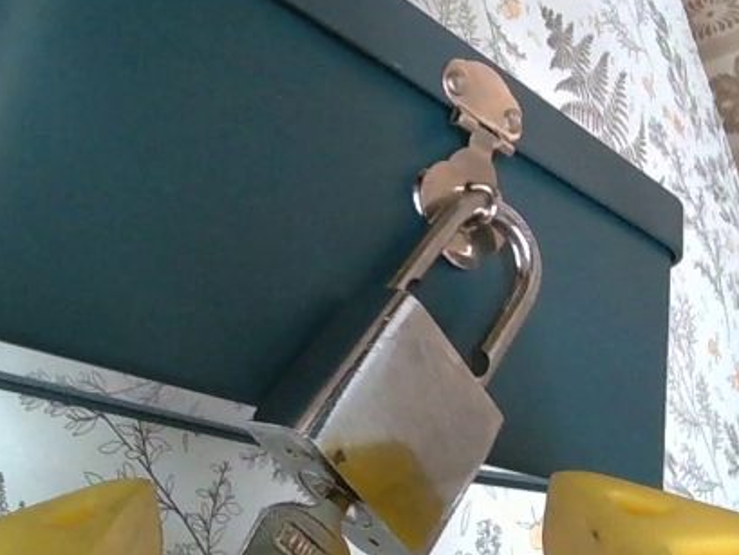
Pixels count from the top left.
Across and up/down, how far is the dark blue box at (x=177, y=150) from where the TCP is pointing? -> left 0.02 m, up 0.04 m
